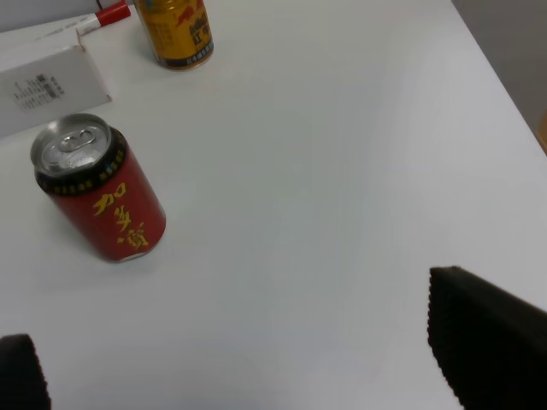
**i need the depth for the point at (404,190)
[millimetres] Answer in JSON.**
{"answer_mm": 434}

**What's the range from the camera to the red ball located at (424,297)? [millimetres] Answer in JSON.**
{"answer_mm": null}

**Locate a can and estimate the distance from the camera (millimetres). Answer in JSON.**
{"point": [98, 192], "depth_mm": 347}

